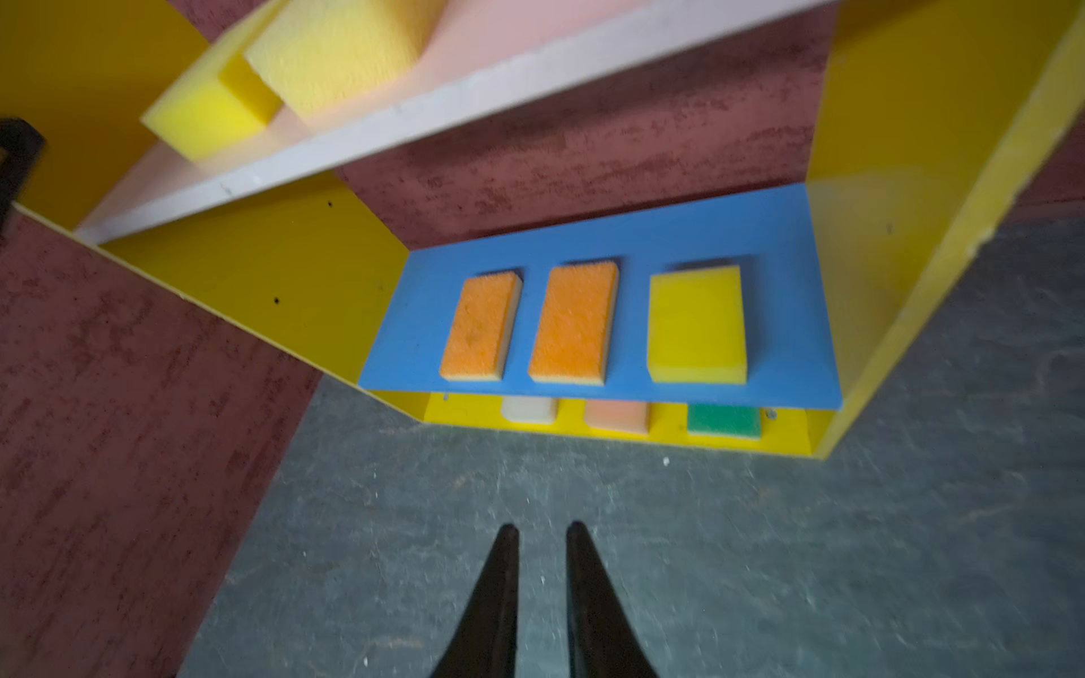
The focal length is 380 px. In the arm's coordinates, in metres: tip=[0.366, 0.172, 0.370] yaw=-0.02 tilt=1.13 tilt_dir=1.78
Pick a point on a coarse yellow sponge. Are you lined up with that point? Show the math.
Coarse yellow sponge: pixel (333, 48)
Going straight down, the gripper lands at: (691, 596)
Error right in the image ≈ -0.048 m
Error up in the image ≈ 0.148 m
Image right, in the arm's axes = (cos(yaw), sin(yaw)) = (cos(-0.02), sin(-0.02)) = (1.000, -0.020)
Image up, in the arm's axes = (-sin(yaw), cos(yaw)) = (0.020, 1.000)
Move = error right * image right + error up * image up = -0.048 * (1.000, -0.020) + 0.148 * (0.020, 1.000) = (-0.045, 0.149) m
New position = tip + move = (0.366, 0.172) + (-0.045, 0.149) = (0.321, 0.321) m
Distance to move = sqrt((-0.045)^2 + 0.149^2) = 0.156 m
Lined up (within 0.02 m)? 0.156 >= 0.02, so no
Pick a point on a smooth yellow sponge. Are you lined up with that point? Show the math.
Smooth yellow sponge: pixel (695, 304)
Going straight down, the gripper lands at: (691, 596)
Error right in the image ≈ 0.062 m
Error up in the image ≈ 0.176 m
Image right, in the arm's axes = (cos(yaw), sin(yaw)) = (cos(-0.02), sin(-0.02)) = (1.000, -0.020)
Image up, in the arm's axes = (-sin(yaw), cos(yaw)) = (0.020, 1.000)
Move = error right * image right + error up * image up = 0.062 * (1.000, -0.020) + 0.176 * (0.020, 1.000) = (0.066, 0.175) m
New position = tip + move = (0.366, 0.172) + (0.066, 0.175) = (0.432, 0.347) m
Distance to move = sqrt(0.066^2 + 0.175^2) = 0.187 m
Lined up (within 0.02 m)? 0.187 >= 0.02, so no
